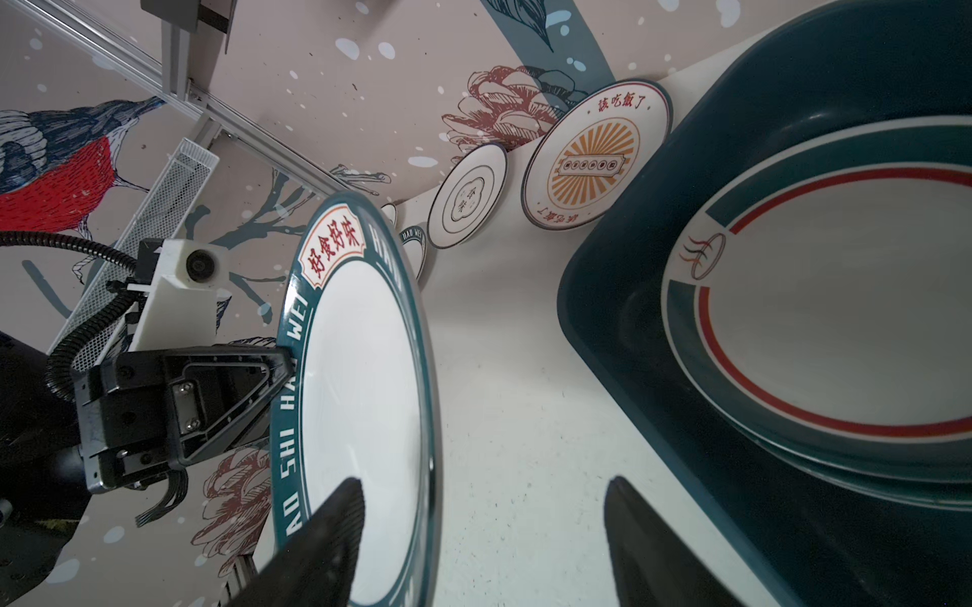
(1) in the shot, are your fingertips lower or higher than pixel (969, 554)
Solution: higher
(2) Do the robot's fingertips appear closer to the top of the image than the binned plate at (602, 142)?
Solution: no
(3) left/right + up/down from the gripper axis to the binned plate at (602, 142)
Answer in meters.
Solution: right: 0.139 meters and up: 0.062 meters
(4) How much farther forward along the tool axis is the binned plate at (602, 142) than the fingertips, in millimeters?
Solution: 356 millimeters
